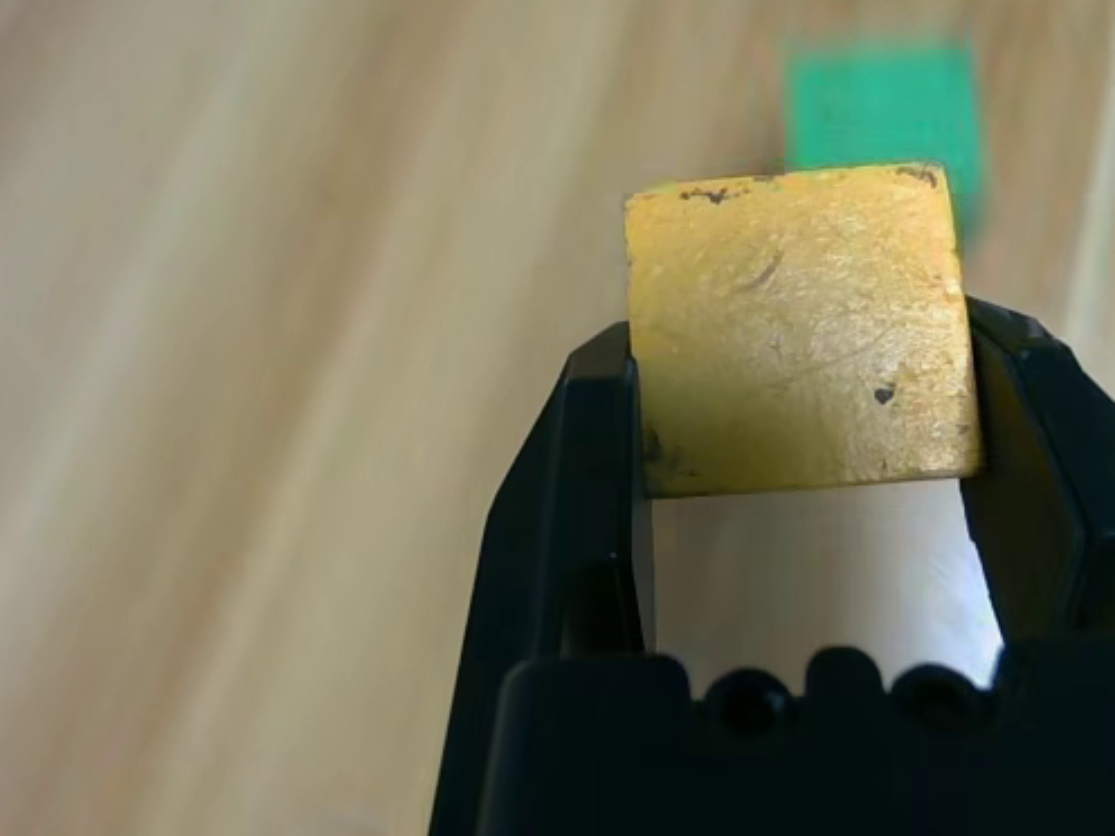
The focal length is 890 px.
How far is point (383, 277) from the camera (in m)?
0.288
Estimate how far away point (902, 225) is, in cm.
10.6
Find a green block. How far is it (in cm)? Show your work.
Pixel: (864, 104)
Opposite edges: (787, 141), (981, 141)
Apparent size = 981 - 787 = 194 px
Actual size ~ 4.0 cm
Depth = focal length * actual size / apparent size = 890 * 4.0 / 194 = 18.4 cm
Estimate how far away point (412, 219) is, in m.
0.293
